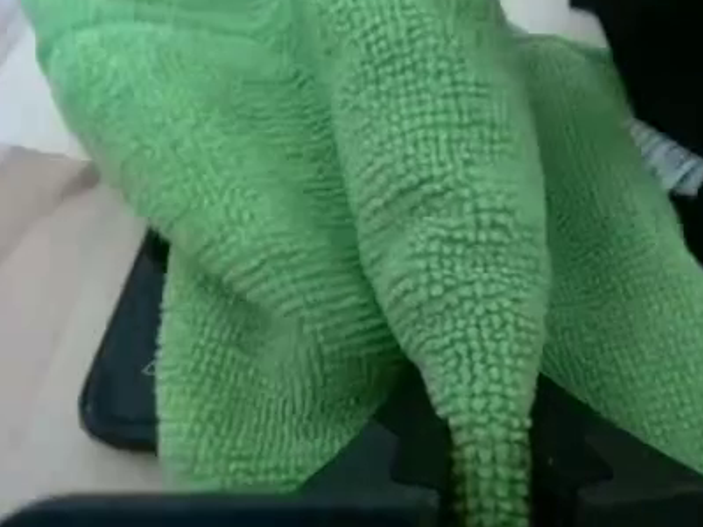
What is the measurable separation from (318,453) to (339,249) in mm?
37

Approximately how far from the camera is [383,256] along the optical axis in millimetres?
95

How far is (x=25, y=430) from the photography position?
4.48 inches

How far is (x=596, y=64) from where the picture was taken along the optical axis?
129mm

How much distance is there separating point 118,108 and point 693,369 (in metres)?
0.120

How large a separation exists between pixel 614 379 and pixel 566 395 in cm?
2.2

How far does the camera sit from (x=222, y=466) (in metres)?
0.099

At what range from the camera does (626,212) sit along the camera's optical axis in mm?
109

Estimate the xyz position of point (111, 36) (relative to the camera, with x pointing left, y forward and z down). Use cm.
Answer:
(5.1, 12.9, -4.8)

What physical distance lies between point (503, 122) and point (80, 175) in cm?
9.9

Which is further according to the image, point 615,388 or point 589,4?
point 589,4

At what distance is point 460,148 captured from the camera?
0.306 ft

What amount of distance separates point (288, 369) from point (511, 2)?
136 mm

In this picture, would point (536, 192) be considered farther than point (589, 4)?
No

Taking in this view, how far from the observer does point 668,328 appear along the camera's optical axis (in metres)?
0.099

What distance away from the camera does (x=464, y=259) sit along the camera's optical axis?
0.284 ft

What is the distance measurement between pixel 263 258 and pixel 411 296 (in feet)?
0.100

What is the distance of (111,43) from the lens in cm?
12.8

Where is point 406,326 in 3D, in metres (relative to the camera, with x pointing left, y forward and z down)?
(-0.009, 0.088, 0.010)

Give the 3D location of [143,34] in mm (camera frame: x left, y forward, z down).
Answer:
(45, 131, -50)
